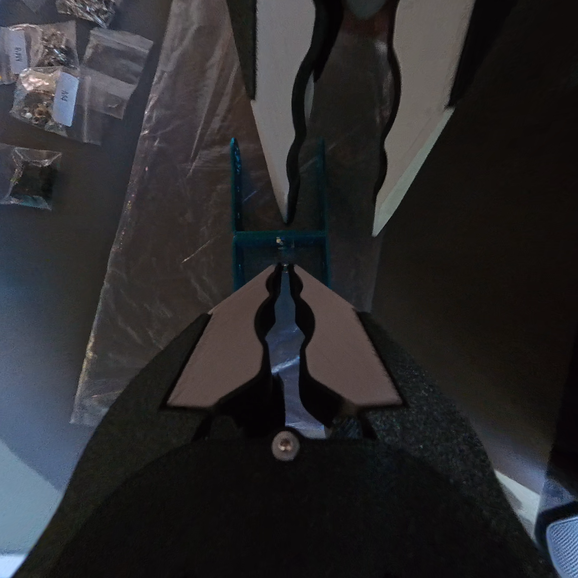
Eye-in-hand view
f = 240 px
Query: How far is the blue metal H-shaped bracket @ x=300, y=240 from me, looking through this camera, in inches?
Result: Relative to the camera, the blue metal H-shaped bracket @ x=300, y=240 sits at a depth of 6.0in.
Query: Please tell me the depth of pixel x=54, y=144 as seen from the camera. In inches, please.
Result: Pixel x=54, y=144 appears at a camera distance of 6.4in.
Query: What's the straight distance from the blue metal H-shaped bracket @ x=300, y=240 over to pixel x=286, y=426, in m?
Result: The blue metal H-shaped bracket @ x=300, y=240 and pixel x=286, y=426 sit about 0.114m from each other.
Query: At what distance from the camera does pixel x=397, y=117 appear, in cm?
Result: From the lens, pixel x=397, y=117 is about 10.1cm away.
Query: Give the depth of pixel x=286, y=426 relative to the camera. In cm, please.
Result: Seen from the camera, pixel x=286, y=426 lies at a depth of 14.8cm.
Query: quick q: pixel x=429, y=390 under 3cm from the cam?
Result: no
